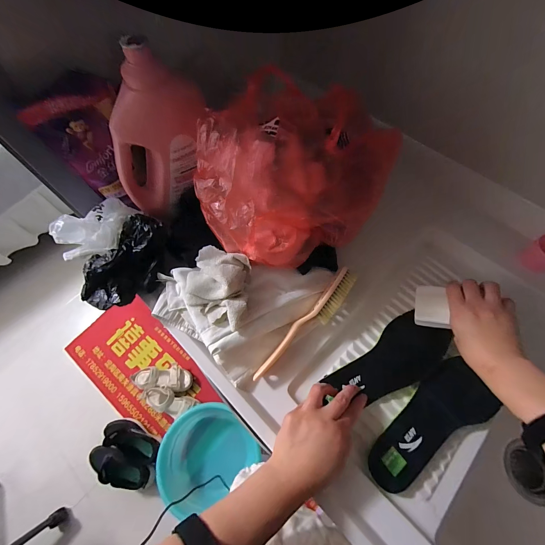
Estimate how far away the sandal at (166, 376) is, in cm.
123.5
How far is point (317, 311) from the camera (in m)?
0.41
